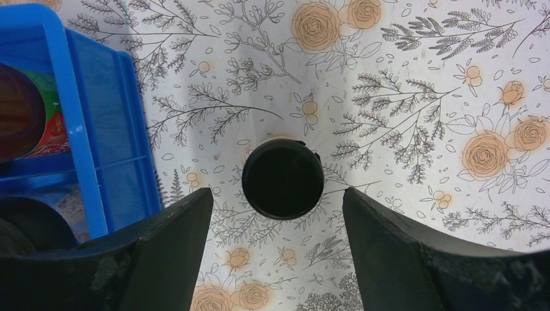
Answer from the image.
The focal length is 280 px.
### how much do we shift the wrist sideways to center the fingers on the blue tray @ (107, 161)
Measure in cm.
left 10.9 centimeters

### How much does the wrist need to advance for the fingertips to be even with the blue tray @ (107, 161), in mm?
32 millimeters

